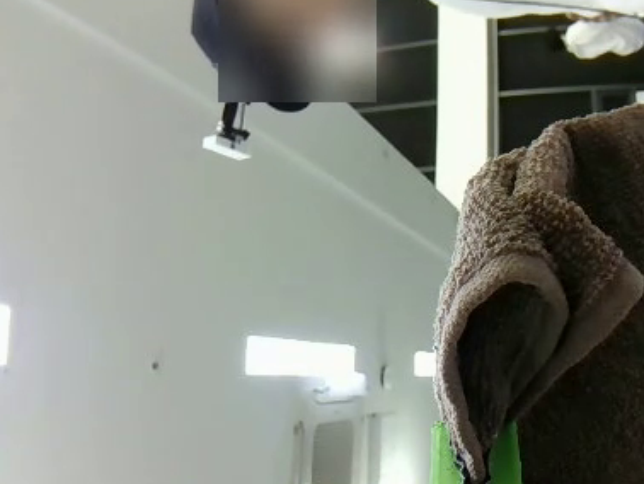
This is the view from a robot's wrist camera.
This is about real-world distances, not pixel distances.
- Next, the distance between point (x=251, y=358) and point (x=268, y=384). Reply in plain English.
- About 0.18 metres, straight-line.
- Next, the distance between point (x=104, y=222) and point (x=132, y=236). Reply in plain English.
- About 0.13 metres, straight-line.
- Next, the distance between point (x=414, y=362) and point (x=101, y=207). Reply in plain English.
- About 2.91 metres, straight-line.
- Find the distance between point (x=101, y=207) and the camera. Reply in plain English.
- 1.96 metres, roughly.
